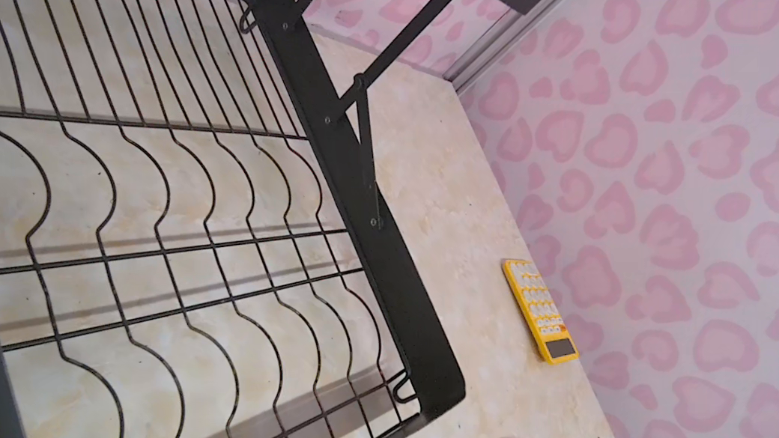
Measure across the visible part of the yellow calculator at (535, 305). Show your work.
Real size ~ 14.2 cm
Edges: (512, 259), (563, 361)
Size in pixels = sqrt((563 - 512)**2 + (361 - 259)**2) = 114 px
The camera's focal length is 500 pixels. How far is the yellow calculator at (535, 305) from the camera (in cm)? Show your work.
Depth = focal length * real size / size in pixels = 500 * 14.2 / 114 = 62.3 cm
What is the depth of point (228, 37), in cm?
45.8
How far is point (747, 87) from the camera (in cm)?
62.1
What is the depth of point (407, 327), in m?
0.42
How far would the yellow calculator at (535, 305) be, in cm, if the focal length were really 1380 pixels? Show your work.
Depth = focal length * real size / size in pixels = 1380 * 14.2 / 114 = 171.9 cm
